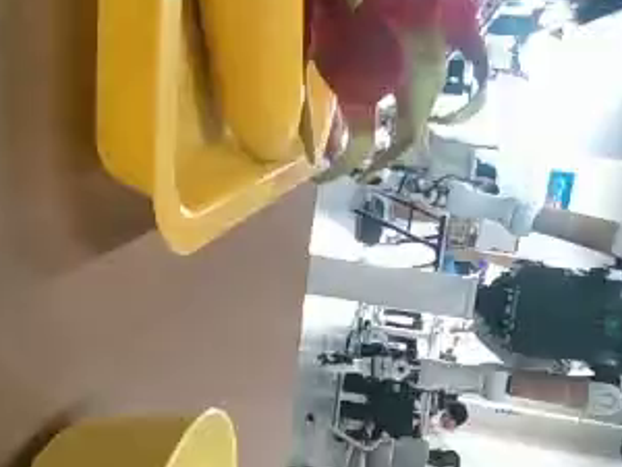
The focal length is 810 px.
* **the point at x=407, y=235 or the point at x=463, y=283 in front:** the point at x=463, y=283
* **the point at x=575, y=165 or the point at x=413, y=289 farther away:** the point at x=575, y=165
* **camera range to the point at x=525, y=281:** 2.1 m
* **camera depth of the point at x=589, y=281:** 2.1 m
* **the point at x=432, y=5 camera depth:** 0.3 m
